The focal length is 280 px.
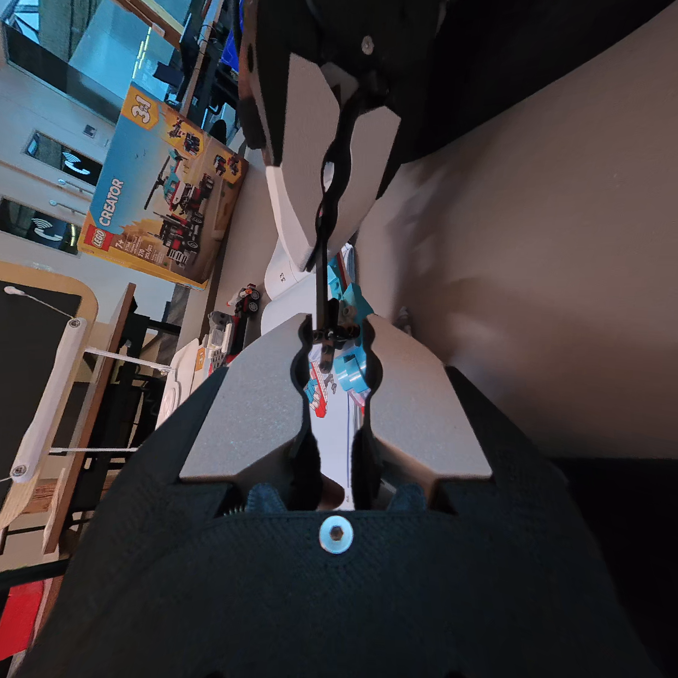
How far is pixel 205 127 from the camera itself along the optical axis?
3.08 meters

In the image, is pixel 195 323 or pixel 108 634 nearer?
pixel 108 634

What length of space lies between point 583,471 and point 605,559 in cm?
2.6

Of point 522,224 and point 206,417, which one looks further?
point 522,224

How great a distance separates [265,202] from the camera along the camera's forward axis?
1.428 ft

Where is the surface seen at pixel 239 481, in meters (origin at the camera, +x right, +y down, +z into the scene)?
(-0.022, 0.031, 0.062)

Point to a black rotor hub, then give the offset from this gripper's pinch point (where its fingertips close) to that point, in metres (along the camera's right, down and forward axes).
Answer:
(332, 334), offset (-0.003, 0.008, -0.002)

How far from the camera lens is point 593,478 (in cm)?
9.7

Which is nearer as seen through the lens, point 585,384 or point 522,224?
point 585,384

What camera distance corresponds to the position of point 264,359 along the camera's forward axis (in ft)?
0.32

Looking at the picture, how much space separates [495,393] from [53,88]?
640.1 centimetres

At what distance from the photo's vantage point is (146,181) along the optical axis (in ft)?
1.52

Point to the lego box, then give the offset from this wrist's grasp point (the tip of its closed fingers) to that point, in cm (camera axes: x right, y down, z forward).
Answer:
(161, 190), offset (-29.7, -24.0, 33.4)

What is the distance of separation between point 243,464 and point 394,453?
1.38 inches

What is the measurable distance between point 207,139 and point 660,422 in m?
0.65

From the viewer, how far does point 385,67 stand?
0.13 meters

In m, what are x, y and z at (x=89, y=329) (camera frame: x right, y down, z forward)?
(-0.373, -0.013, 0.426)

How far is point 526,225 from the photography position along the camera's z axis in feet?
0.47

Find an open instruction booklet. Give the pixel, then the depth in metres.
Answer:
(329, 433), 0.204 metres

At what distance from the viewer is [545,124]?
14.7 centimetres
